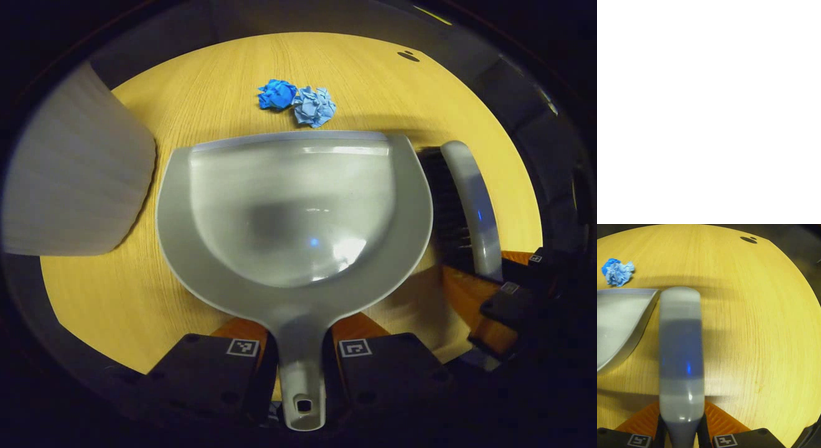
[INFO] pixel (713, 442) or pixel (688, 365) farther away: Pixel (688, 365)
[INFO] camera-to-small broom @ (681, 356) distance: 96 millimeters
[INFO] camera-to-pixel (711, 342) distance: 160 millimeters
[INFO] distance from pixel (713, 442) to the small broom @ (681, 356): 73 millimeters
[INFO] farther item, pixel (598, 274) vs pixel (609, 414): Pixel (598, 274)
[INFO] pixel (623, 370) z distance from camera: 135 millimeters
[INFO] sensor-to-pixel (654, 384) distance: 137 millimeters
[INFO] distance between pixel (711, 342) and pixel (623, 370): 115 millimeters
